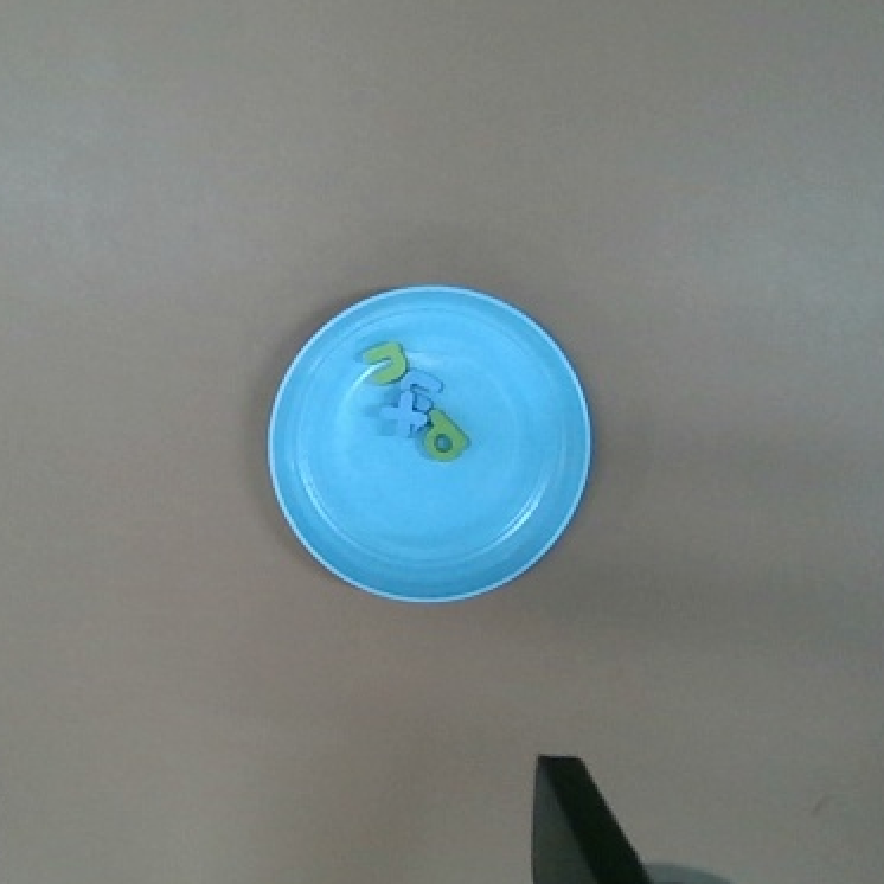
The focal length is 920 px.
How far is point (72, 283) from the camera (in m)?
0.583
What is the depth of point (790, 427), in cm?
59.2
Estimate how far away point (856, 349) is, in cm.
58.2
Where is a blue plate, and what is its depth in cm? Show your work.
Location: (513, 534)
Edge pixels: (268, 444), (591, 444)
Size in the image = 591 - 268 = 323 px
Real size ≈ 20.0 cm
Depth = focal length * real size / size in the image = 920 * 20.0 / 323 = 57.0 cm
